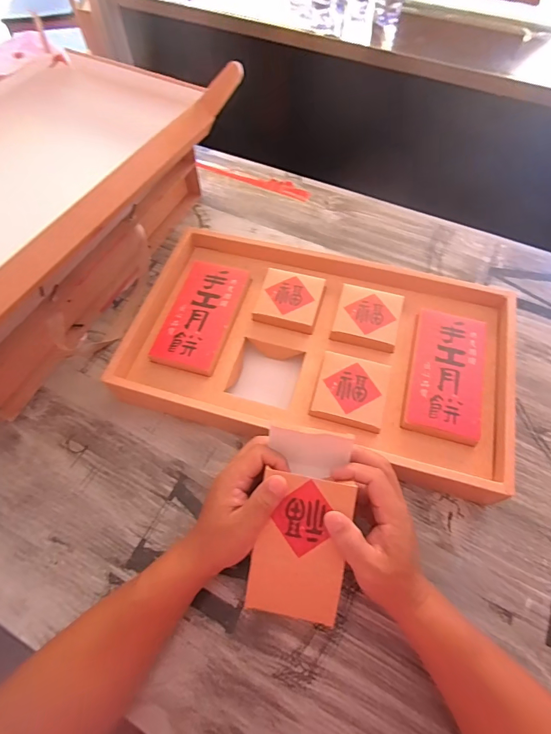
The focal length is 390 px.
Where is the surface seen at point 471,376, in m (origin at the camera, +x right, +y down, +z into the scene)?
(0.241, 0.011, 0.481)

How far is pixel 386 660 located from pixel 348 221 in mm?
634

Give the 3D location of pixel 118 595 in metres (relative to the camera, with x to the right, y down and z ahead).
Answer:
(-0.146, 0.212, 0.364)

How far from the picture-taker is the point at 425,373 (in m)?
0.481

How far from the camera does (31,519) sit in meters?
0.461

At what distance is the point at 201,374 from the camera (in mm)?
502

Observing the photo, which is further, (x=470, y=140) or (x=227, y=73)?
(x=470, y=140)

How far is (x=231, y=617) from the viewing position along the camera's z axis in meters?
0.409

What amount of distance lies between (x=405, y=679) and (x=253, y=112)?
120.7cm

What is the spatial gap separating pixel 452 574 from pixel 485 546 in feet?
0.165

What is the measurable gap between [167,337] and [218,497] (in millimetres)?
239

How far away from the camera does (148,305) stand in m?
0.536

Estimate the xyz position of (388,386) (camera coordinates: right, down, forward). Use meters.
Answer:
(0.141, 0.025, 0.490)

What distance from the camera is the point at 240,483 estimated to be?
369 millimetres

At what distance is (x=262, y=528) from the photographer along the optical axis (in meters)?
0.360

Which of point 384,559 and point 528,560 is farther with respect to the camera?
point 528,560

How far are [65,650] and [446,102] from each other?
1107 mm

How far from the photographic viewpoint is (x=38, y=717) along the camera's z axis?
0.311 meters

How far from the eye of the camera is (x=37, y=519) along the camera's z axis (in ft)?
1.510

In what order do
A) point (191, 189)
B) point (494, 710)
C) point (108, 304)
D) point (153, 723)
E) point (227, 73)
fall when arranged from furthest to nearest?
1. point (191, 189)
2. point (108, 304)
3. point (227, 73)
4. point (153, 723)
5. point (494, 710)

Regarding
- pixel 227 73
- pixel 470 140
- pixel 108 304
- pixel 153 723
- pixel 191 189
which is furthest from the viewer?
pixel 470 140

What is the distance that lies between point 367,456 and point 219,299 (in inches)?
11.59

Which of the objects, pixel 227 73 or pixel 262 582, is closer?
pixel 262 582
